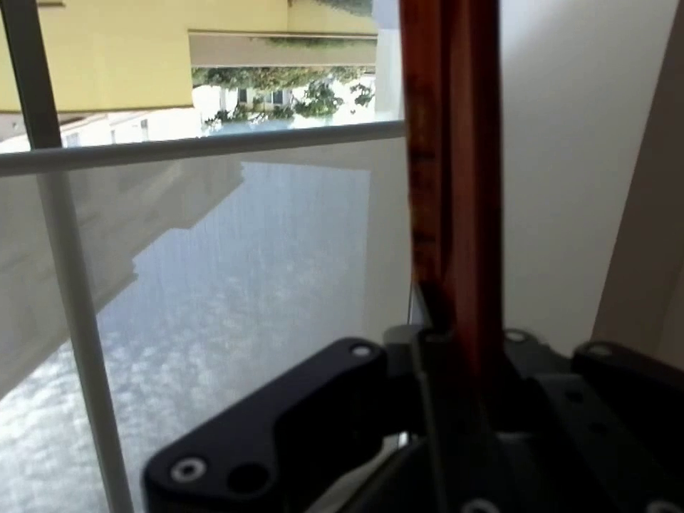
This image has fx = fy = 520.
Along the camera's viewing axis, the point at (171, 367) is 47.2 inches out.
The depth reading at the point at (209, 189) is 43.0 inches.
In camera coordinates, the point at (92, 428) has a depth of 45.3 inches.
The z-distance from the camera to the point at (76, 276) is 40.1 inches.
